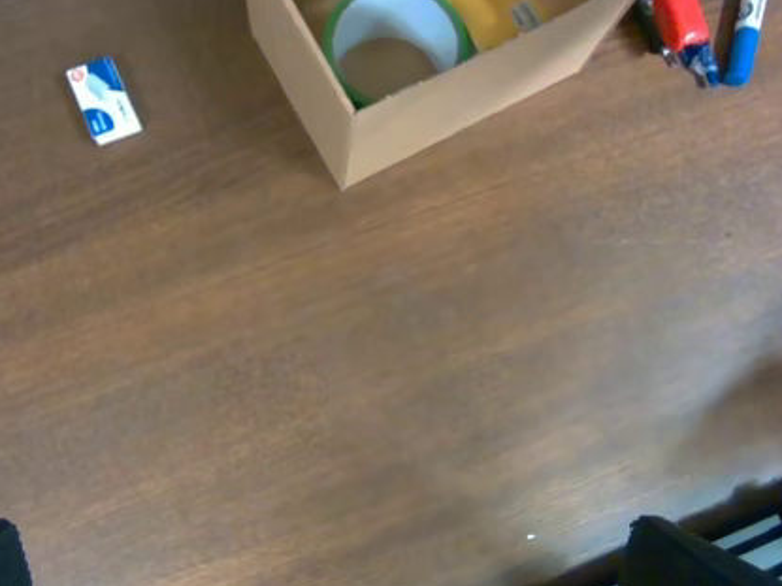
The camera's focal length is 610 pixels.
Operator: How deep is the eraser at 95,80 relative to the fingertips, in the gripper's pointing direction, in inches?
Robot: About 14.2 in.
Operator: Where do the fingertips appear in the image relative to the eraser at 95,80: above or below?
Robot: Below.
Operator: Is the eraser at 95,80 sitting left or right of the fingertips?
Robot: Left.
